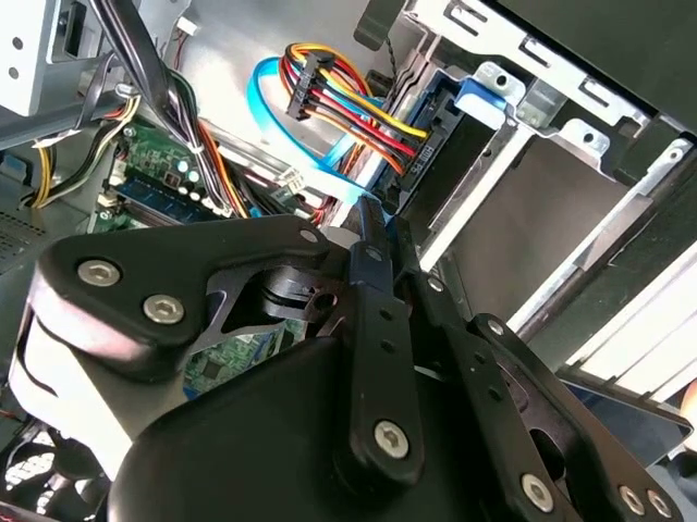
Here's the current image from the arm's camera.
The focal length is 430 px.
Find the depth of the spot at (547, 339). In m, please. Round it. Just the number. 0.16
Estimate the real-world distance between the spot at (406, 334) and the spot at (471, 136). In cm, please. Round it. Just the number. 9
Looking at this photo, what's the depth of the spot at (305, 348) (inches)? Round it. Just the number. 3
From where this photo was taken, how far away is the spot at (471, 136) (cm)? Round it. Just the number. 15
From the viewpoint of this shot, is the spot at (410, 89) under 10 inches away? yes
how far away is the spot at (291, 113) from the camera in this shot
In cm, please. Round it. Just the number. 16
